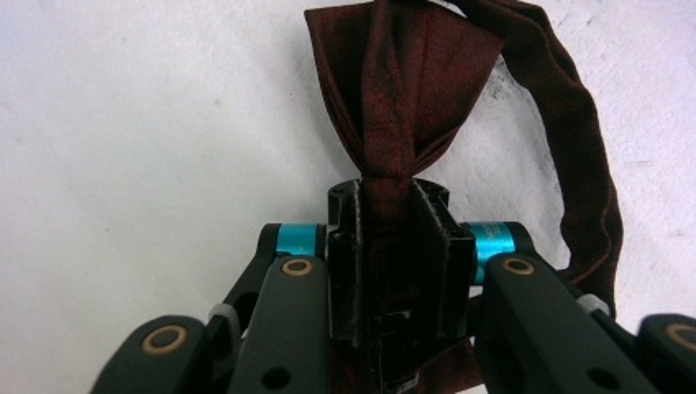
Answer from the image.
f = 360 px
sensor-to-pixel [114, 301] distance - 11 cm
estimated depth of pixel [371, 229] - 9 cm
estimated depth of pixel [302, 28] - 12 cm
